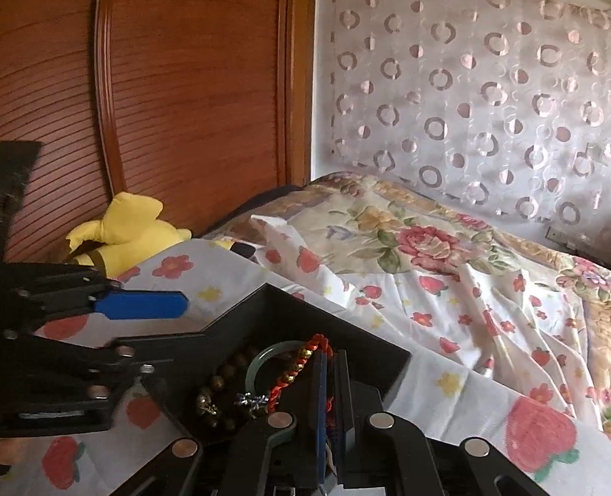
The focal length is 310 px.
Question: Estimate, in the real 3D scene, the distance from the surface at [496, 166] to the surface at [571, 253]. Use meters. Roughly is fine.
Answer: 0.72 meters

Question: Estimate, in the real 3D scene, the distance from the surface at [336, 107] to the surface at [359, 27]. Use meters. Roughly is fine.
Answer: 0.61 meters

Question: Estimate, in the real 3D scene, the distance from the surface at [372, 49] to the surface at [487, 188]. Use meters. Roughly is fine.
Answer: 1.14 meters

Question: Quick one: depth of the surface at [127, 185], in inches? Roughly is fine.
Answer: 29 inches

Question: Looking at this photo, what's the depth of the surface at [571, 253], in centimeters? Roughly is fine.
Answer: 132 centimeters

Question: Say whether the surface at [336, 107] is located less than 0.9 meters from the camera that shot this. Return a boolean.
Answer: False

